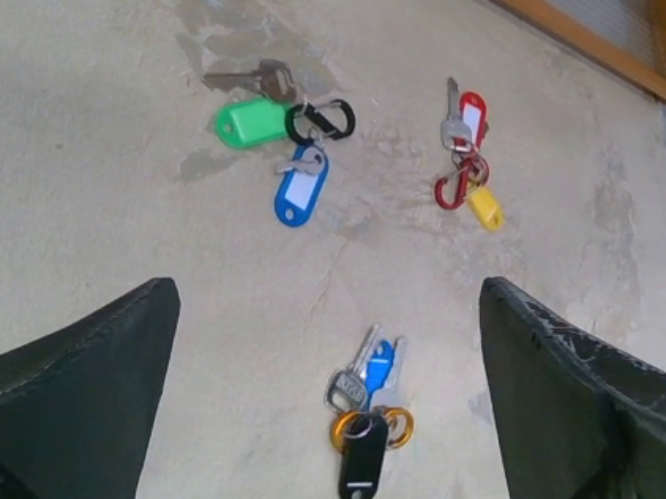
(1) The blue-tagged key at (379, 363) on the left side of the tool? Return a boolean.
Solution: False
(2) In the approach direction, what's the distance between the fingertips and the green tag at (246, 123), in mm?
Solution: 149
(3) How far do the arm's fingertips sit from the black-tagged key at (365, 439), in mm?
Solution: 199
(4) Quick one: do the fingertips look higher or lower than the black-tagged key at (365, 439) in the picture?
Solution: Higher
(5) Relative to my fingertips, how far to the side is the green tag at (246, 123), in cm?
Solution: left 4.8
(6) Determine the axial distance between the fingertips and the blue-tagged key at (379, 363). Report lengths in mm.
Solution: 77
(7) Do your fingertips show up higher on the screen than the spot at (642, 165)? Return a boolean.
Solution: False
